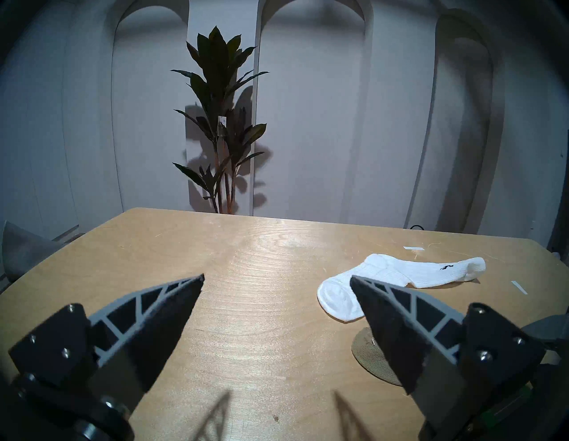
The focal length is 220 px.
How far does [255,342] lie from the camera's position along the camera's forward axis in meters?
0.21

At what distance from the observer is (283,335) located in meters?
0.22

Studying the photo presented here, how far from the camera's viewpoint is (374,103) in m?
1.45

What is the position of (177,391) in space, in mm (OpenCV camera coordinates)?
(-86, 144, 155)

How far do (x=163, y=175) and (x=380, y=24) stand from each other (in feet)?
6.82

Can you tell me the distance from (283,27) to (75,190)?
2.29 metres

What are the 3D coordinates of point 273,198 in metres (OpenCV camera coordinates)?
(-0.056, -0.186, 1.931)

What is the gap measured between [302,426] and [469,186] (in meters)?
2.49

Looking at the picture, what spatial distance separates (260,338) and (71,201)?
2.51 meters

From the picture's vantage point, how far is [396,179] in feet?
5.39

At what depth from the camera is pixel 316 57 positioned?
4.943ft

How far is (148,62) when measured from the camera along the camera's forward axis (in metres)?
1.50

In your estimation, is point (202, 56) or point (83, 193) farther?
point (83, 193)

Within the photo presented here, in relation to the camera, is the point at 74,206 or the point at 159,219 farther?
the point at 74,206

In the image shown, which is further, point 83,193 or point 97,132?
point 83,193

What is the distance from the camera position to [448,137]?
167.1 centimetres

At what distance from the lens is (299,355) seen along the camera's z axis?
20.0cm
